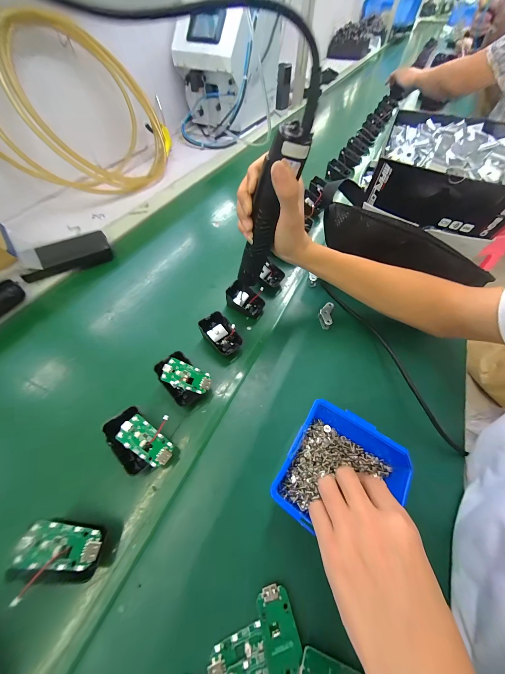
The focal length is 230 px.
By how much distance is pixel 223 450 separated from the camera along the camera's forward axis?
0.288 metres

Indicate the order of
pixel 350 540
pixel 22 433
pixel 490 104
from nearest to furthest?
pixel 350 540
pixel 22 433
pixel 490 104

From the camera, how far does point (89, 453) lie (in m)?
0.742

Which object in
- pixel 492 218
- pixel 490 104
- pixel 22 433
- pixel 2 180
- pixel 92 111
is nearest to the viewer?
pixel 492 218

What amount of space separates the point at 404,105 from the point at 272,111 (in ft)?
2.487

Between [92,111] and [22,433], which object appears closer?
[92,111]

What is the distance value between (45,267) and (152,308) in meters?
0.467

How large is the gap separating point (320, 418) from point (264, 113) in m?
1.239

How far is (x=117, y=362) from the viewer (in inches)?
34.32

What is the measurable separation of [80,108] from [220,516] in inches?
37.87

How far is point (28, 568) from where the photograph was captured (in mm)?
202

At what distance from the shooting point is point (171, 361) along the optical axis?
0.313m

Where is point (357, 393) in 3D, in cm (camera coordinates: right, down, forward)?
(14.5, 7.8, 32.3)

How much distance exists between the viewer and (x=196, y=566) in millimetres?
231

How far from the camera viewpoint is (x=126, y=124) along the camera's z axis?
0.664 metres

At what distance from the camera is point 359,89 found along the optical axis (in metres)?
1.907

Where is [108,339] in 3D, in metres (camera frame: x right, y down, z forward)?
(-0.521, 0.008, 0.845)

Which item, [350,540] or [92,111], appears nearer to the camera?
[350,540]

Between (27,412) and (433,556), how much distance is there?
39.09 inches

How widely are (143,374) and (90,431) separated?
242 millimetres

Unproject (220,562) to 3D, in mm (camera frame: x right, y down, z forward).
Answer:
(-32, 224, 232)

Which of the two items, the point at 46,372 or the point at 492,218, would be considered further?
the point at 46,372

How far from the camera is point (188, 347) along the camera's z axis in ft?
3.211
